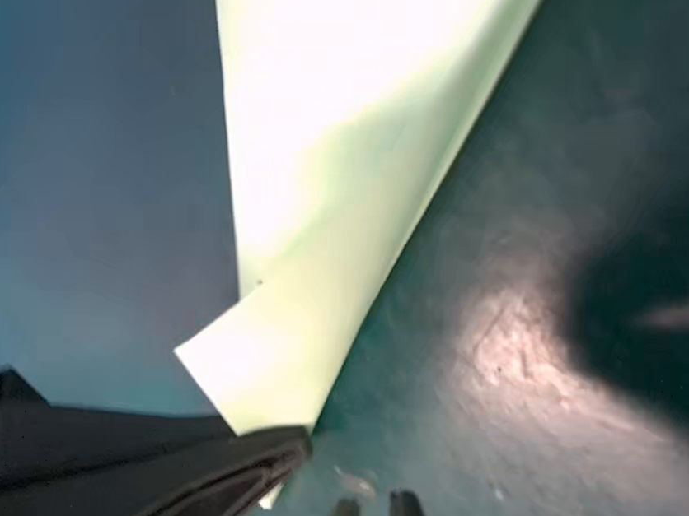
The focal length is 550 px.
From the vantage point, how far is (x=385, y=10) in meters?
0.108

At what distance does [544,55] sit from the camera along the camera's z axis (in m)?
0.090

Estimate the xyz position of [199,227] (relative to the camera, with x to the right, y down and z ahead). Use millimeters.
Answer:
(-47, -10, 182)

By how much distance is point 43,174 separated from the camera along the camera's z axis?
0.267 metres

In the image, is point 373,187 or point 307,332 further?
point 307,332

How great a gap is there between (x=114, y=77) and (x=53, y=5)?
48mm

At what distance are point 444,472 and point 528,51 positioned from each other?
9.4 centimetres

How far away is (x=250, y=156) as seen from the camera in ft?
0.498

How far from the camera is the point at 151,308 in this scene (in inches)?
8.88

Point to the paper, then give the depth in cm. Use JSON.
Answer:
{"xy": [377, 12], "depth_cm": 11.0}

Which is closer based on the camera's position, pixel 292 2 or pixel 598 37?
pixel 598 37

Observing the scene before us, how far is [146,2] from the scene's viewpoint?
0.166 m

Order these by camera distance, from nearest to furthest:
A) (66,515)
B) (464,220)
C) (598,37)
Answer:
1. (598,37)
2. (464,220)
3. (66,515)

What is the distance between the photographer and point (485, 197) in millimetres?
106

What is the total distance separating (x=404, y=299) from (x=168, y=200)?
0.330ft

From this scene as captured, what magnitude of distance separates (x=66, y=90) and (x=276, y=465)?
0.164 m

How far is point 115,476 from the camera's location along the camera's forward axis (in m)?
0.140

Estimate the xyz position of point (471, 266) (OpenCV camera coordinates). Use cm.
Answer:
(2.6, 0.1, 11.3)
